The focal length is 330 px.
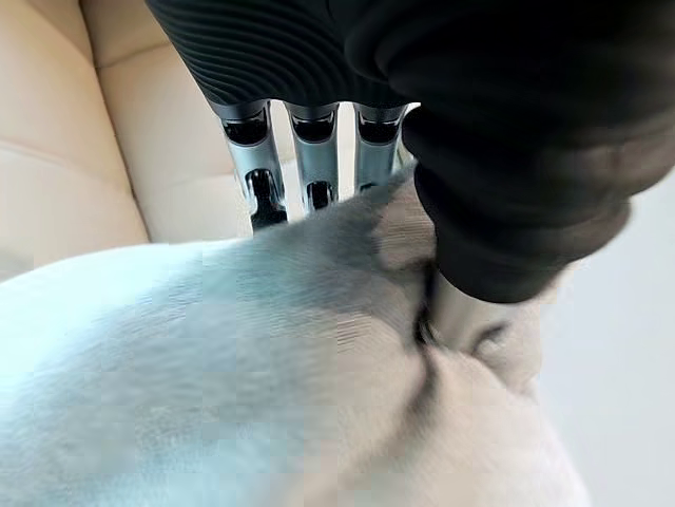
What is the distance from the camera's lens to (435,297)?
0.268ft

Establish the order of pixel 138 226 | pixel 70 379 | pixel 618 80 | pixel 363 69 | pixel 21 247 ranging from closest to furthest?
pixel 618 80 < pixel 363 69 < pixel 70 379 < pixel 21 247 < pixel 138 226

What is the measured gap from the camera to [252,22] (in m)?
0.06

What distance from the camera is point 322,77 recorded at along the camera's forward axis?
8.0cm

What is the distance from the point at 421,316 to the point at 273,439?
47 millimetres

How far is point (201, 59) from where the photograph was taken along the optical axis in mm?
76

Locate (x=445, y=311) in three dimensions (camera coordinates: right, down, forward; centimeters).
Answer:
(2.5, 0.9, 8.1)

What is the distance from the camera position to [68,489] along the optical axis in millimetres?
72

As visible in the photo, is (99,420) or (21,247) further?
(21,247)

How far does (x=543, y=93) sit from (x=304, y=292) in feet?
0.19

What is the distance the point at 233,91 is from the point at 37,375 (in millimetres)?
88

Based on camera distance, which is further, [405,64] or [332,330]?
[332,330]

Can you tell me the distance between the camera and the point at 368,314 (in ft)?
0.27

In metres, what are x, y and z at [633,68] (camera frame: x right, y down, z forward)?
(0.033, -0.024, 0.038)

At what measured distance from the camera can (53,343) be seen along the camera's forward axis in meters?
0.09

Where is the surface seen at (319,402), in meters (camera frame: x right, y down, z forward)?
(-0.006, 0.032, 0.081)

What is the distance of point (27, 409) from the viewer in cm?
8.0

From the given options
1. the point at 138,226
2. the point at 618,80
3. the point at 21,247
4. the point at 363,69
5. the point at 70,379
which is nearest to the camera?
the point at 618,80

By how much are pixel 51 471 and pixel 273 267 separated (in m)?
0.07

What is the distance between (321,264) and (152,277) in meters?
0.04

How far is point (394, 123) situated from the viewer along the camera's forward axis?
11.7 centimetres

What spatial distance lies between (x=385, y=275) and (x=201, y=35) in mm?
65

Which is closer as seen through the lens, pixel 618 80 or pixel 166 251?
pixel 618 80
